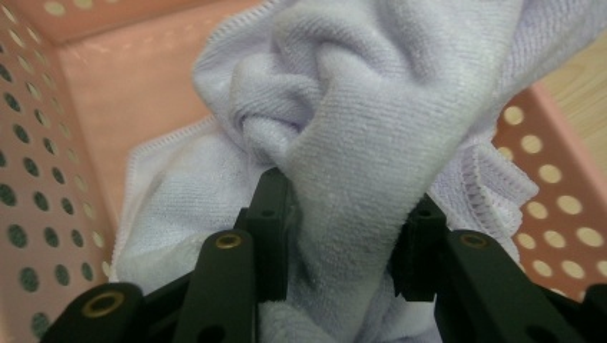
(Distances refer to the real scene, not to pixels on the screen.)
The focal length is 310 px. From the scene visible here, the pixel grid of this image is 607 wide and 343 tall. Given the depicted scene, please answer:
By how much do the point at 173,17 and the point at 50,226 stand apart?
0.485 ft

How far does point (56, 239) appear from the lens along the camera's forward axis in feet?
0.415

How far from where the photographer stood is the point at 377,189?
0.077 meters

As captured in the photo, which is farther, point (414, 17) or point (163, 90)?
point (163, 90)

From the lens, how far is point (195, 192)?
104mm

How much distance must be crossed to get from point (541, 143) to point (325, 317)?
12.7cm

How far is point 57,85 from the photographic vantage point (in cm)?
17.6

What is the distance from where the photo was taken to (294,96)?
94mm

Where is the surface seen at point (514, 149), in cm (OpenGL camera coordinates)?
(10.5, 1.1, -15.3)

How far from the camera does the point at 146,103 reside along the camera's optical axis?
0.621ft

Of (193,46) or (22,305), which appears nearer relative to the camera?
(22,305)

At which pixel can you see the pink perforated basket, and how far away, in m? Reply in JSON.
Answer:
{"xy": [43, 165], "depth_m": 0.139}

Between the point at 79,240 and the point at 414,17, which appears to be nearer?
the point at 414,17

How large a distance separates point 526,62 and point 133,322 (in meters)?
0.115

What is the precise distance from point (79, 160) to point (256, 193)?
13.7 cm

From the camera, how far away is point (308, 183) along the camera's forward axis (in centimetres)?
8.7

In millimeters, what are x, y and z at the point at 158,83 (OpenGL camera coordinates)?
(-91, 55, -193)

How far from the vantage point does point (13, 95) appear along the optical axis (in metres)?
0.138

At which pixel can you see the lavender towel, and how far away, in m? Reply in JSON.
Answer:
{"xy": [371, 143], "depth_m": 0.077}
